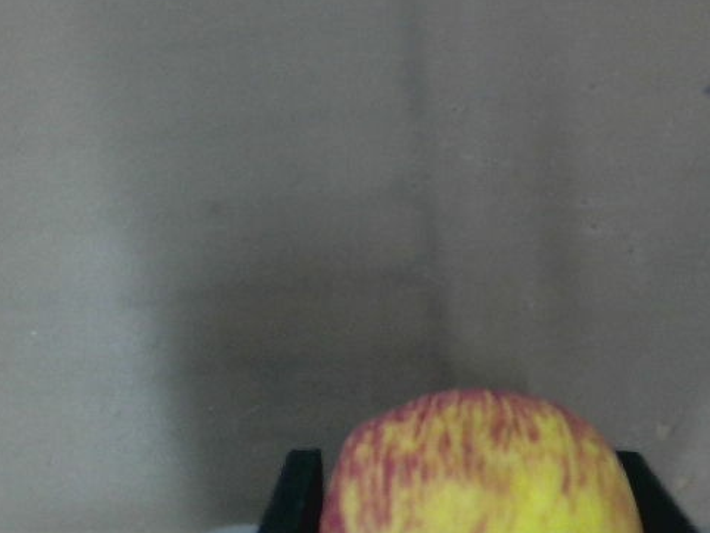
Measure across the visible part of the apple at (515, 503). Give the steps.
True size ~ 5.2 cm
Edges: (324, 503), (634, 503)
Size in pixels = 634 - 324 = 310 px
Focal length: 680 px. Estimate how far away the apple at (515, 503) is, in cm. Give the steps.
Distance from the camera = focal length * true size / size in pixels = 680 * 5.2 / 310 = 11.4 cm
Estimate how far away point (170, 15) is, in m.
0.154
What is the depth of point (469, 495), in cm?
10.7
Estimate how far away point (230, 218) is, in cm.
16.1
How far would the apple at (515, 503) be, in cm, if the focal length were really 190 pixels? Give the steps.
Distance from the camera = focal length * true size / size in pixels = 190 * 5.2 / 310 = 3.2 cm
